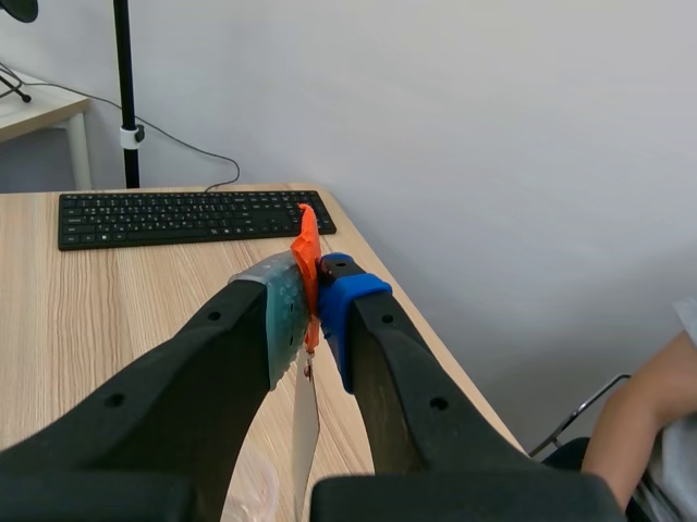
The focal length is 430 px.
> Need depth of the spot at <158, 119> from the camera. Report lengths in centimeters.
86.5 cm
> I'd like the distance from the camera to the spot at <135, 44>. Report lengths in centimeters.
78.4 cm
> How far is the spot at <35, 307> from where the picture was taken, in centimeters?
49.4 cm
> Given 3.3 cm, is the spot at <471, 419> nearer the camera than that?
No
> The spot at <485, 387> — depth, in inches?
41.8 in
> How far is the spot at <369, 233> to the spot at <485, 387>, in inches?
19.9 in
